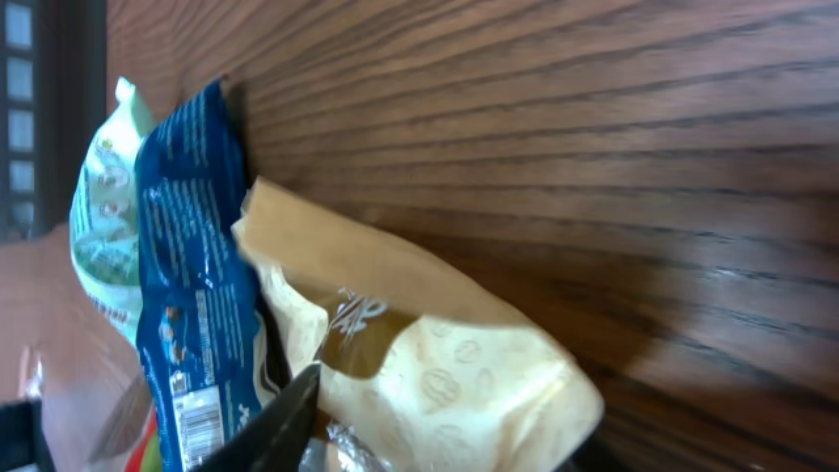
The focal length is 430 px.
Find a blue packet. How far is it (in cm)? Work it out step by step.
Location: (202, 342)
Endpoints: (140, 286), (251, 269)
Size in the image = sqrt((251 - 140)^2 + (286 - 269)^2) = 112 px
Physical size ≈ 3.8 cm
Distance = focal length * physical size / size in the image = 430 * 3.8 / 112 = 14.6 cm
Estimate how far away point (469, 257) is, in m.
0.115
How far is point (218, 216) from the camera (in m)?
0.159
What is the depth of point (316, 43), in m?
0.158
